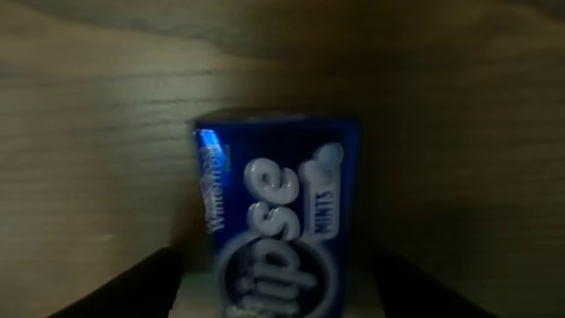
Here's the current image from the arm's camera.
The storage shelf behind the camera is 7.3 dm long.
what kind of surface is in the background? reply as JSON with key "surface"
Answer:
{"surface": "brown wood grain"}
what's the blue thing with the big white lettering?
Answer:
It's a pack of Winterfrost mints.
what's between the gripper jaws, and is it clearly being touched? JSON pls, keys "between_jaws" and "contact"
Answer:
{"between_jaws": "pack of mints", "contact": "unclear"}
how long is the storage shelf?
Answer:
The storage shelf is 7.3 dm long.
Teleop check: in the wrist view, should I jog up or down to line up with the blue mint box at <278, 220>, and how far (m)?
Answer:
up 0.030 meters
